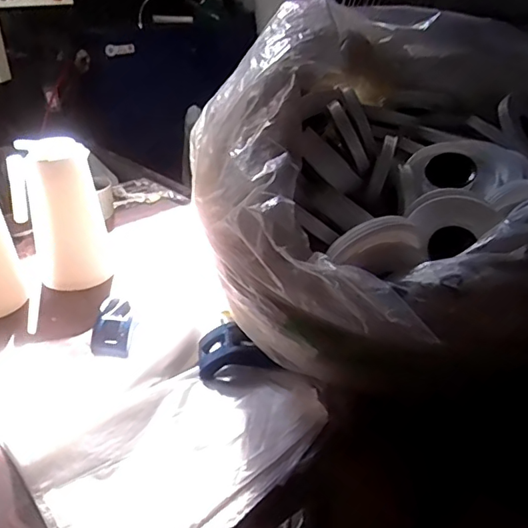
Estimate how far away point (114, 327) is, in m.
0.785
